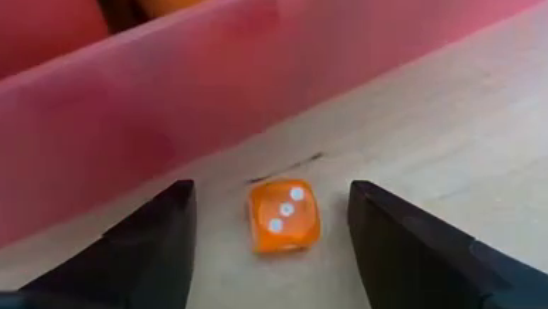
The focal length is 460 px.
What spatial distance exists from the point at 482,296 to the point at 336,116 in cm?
7.8

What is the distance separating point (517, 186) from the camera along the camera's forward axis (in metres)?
0.14

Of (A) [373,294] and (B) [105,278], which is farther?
(A) [373,294]

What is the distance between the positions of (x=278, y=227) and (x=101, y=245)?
0.164 ft

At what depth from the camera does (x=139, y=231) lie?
76 mm

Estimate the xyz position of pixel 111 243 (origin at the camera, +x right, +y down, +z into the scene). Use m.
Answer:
(-0.026, 0.014, 0.072)

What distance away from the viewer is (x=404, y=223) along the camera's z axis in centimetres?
8.5

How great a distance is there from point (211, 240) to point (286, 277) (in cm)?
2.2

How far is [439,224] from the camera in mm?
86

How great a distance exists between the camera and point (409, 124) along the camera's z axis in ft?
0.46

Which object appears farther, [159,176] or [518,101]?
[518,101]

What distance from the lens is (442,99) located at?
0.473 ft

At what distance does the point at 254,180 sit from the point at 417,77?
60 mm

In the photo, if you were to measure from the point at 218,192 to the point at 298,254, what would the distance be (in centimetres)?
2.6

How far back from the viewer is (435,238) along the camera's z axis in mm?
79

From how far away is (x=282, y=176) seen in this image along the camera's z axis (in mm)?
128

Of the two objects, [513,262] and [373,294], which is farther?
[373,294]

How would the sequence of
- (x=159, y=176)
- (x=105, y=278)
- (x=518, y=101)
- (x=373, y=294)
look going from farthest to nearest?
(x=518, y=101) → (x=159, y=176) → (x=373, y=294) → (x=105, y=278)

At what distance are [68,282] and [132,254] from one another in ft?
0.04

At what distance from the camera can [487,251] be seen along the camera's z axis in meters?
0.08

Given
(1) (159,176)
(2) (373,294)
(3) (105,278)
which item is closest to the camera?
(3) (105,278)

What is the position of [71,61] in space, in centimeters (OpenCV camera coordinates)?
(-3.0, -1.4, 6.5)

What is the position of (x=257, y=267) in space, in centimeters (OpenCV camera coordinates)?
(-0.5, 2.9, 12.2)
